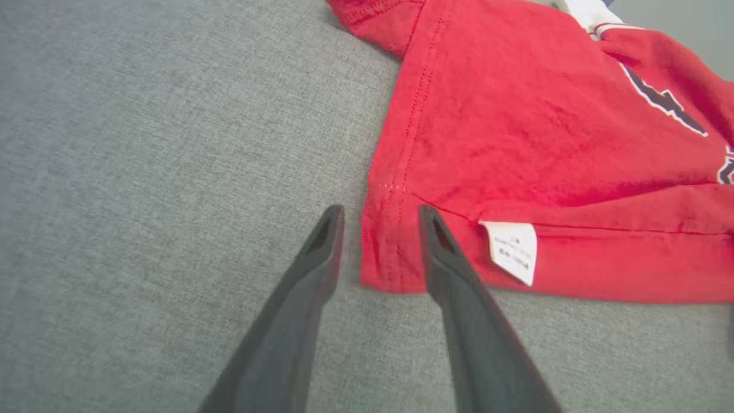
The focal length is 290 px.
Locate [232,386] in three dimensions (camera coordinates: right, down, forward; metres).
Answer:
(-0.026, 0.035, 0.058)

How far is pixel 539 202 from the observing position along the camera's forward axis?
0.502 ft

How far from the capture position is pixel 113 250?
109mm

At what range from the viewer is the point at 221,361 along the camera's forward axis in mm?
109

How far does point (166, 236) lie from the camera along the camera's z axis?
0.375 ft

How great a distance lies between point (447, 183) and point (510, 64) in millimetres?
88

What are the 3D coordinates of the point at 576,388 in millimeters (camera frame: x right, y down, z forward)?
(99, 86, 132)

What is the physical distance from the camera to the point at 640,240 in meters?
0.158

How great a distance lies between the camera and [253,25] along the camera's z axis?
0.496ft

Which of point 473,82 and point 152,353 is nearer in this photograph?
point 152,353

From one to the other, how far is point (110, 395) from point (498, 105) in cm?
21.0

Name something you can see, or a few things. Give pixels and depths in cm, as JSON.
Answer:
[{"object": "hem", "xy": [385, 255], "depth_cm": 12.2}]

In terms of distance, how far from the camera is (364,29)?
0.530ft

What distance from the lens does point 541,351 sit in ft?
0.438

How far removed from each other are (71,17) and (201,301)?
151 millimetres

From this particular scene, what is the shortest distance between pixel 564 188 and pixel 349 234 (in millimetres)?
122

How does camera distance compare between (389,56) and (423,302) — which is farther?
(389,56)
